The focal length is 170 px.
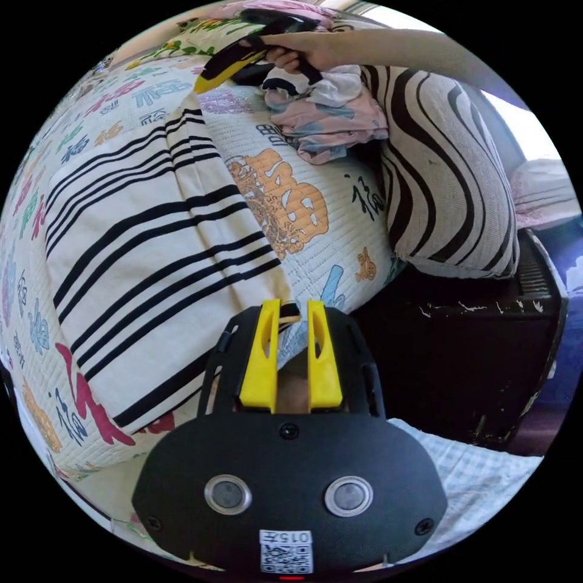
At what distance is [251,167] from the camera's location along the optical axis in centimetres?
18.9

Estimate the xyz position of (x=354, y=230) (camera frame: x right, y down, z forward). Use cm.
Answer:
(10.3, -11.1, 25.9)

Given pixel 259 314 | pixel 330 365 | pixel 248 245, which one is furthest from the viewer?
pixel 248 245

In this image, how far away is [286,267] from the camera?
0.664ft

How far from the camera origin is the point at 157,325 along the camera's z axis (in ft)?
0.438

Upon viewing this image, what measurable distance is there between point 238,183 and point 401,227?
25.3 cm

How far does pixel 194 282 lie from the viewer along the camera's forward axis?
0.150 m

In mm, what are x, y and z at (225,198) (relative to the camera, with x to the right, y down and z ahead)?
(-78, -114, 167)

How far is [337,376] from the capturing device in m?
0.069

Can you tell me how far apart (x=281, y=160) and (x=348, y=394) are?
29.3cm

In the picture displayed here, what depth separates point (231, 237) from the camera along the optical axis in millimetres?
168

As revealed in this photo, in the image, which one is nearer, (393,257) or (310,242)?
(310,242)

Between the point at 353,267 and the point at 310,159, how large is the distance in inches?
7.81

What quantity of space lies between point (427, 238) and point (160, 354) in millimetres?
362

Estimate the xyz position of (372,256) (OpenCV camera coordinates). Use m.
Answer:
(0.140, -0.072, 0.275)

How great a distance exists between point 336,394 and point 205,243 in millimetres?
172

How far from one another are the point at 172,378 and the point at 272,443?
0.152 metres

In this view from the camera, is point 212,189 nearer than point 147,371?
No

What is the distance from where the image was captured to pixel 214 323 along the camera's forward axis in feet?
0.506

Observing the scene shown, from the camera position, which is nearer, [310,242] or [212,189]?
[212,189]

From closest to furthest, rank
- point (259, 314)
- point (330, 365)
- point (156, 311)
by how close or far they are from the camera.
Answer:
point (330, 365) < point (259, 314) < point (156, 311)

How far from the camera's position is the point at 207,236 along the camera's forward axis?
0.156 meters

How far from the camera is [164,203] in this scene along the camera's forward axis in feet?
0.458
